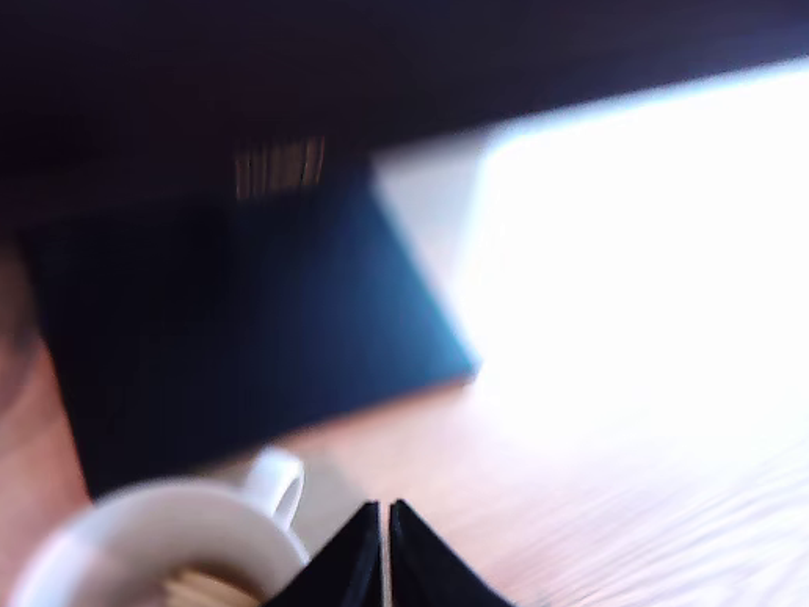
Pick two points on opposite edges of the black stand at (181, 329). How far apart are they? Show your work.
Real size ≈ 18.4 cm
Edges: (55, 366), (410, 263)
Size in the image = √((410 − 55)² + (366 − 263)²) = 370 px
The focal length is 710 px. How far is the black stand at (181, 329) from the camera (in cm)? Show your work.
Depth = focal length × real size ÷ size in the image = 710 × 18.4 ÷ 370 = 35.3 cm
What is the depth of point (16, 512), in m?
0.292
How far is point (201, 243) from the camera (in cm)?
37.4
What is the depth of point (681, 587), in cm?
29.9
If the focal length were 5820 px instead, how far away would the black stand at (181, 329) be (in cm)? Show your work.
Depth = focal length × real size ÷ size in the image = 5820 × 18.4 ÷ 370 = 289.4 cm
